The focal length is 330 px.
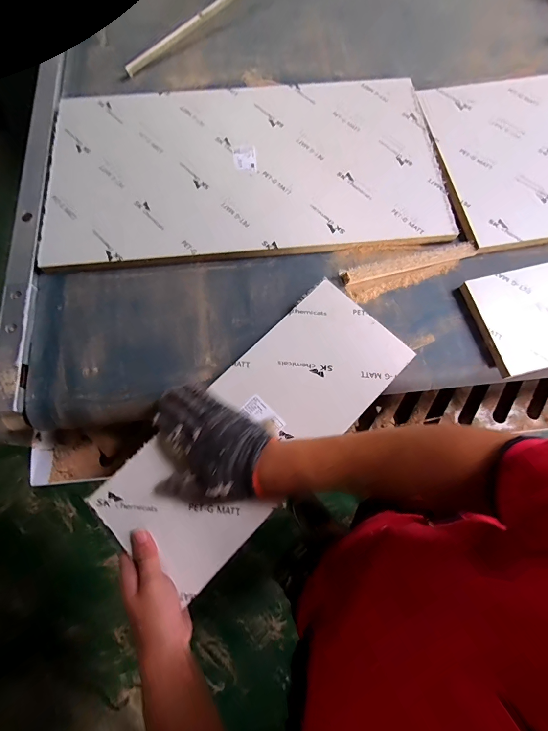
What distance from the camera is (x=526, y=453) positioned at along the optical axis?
0.253 meters

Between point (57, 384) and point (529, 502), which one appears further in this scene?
point (57, 384)

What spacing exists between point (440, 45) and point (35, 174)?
0.974 meters

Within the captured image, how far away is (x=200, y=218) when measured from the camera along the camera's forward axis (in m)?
0.559

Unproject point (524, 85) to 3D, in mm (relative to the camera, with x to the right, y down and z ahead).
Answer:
(530, -592, 691)

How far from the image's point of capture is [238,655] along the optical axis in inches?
48.54

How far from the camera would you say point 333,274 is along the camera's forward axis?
0.548 metres

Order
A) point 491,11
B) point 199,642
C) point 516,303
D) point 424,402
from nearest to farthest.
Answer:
point 516,303 < point 424,402 < point 491,11 < point 199,642

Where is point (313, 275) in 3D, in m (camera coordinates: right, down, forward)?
(0.066, -0.151, 0.549)

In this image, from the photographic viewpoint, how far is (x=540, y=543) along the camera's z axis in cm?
22.5

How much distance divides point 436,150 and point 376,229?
0.226 meters

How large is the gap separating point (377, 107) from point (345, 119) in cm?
7.4

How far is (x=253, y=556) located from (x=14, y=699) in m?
0.897

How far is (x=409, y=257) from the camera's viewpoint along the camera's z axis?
21.58 inches

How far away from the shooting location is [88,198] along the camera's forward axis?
22.46 inches

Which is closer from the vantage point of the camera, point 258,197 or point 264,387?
point 264,387

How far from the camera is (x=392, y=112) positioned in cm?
65.3

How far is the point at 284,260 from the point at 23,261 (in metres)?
0.432

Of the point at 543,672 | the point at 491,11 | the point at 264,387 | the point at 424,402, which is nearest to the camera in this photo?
the point at 543,672

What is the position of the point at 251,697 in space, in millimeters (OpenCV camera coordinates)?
(-83, 1217, 1196)

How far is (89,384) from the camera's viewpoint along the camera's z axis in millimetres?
491

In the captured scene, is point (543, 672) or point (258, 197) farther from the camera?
point (258, 197)

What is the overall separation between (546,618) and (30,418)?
1.980 ft
